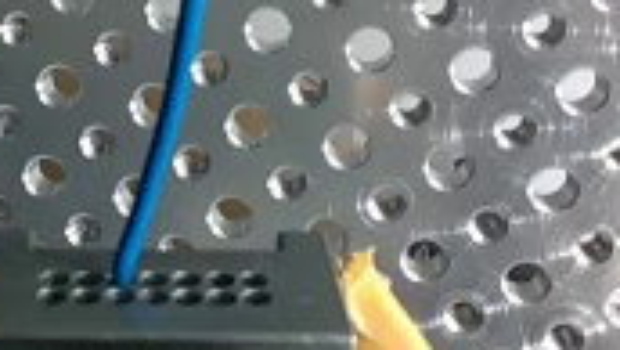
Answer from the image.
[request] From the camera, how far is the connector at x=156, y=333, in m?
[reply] Somewhere near 0.120 m.
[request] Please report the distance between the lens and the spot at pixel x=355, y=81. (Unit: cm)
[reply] I'd estimate 21.8 cm.
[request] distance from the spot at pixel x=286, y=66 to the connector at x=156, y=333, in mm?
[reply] Roughly 105 mm in a straight line.
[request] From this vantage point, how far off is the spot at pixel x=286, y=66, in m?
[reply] I'd estimate 0.217 m.
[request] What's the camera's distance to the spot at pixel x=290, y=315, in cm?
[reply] About 12.4 cm.
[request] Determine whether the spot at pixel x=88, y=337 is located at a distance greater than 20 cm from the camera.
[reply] No
